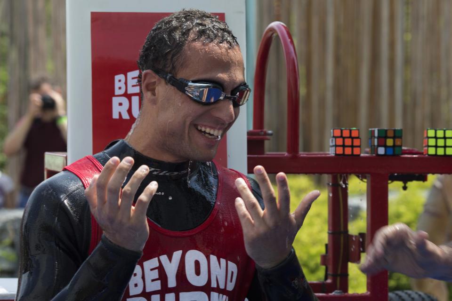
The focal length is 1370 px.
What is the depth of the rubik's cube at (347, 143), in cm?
515.6
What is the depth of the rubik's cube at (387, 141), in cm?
516.8
